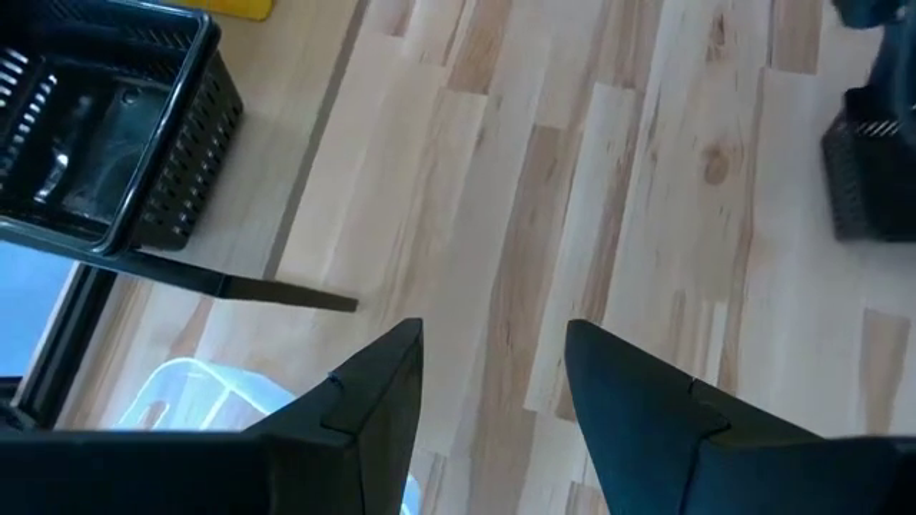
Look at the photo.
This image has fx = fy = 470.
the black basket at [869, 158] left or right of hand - Right.
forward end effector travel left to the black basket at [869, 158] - 0.249 metres.
